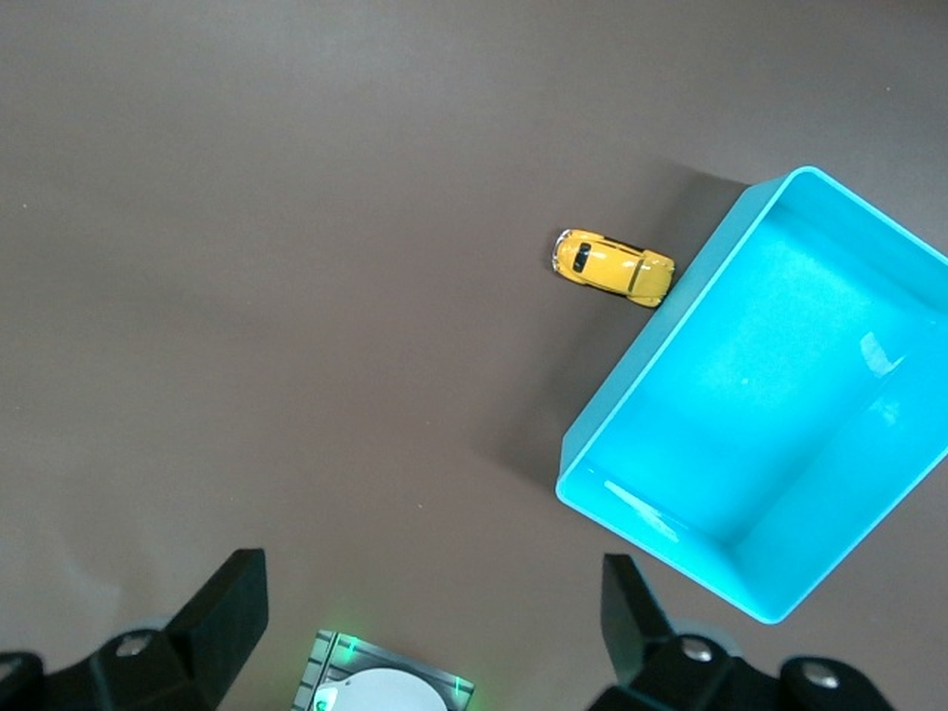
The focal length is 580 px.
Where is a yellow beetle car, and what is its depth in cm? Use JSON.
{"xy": [587, 258], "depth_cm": 50.6}
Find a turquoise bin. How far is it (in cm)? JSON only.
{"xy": [768, 418], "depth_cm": 56.1}
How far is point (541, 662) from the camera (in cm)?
65.6
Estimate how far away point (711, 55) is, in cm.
48.0
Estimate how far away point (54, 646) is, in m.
0.705
